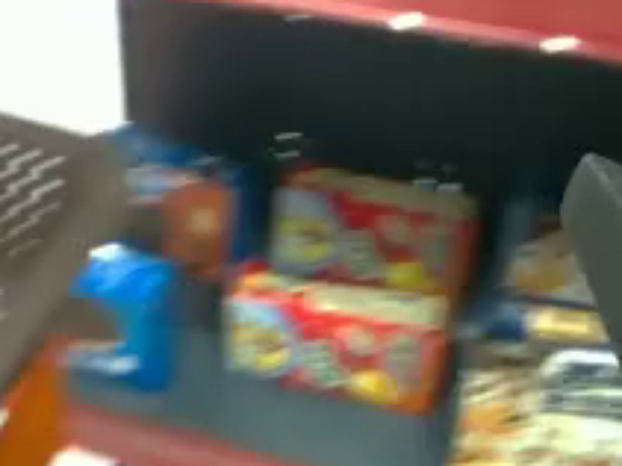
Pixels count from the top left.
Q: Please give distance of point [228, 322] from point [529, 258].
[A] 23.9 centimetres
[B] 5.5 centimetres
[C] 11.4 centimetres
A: A
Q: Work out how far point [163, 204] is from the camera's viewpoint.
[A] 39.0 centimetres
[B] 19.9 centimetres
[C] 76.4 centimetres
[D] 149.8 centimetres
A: C
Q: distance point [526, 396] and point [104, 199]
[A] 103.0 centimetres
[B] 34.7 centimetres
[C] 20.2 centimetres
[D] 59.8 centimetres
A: B
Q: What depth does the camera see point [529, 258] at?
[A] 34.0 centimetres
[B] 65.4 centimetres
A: B
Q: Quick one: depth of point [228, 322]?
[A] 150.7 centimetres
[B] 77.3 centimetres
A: B
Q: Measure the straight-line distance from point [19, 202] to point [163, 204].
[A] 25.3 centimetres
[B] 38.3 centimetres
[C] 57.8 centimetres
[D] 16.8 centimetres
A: B
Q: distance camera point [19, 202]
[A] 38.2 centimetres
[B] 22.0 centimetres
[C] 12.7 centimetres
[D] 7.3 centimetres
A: A
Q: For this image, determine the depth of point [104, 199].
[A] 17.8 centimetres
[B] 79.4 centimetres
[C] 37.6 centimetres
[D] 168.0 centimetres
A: C
